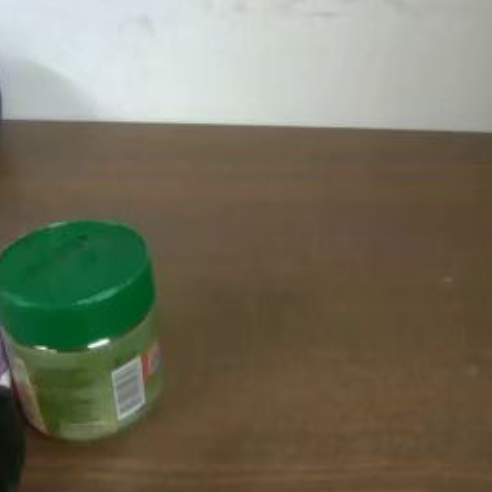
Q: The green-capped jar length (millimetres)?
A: About 100 millimetres.
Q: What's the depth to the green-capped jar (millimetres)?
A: About 265 millimetres.
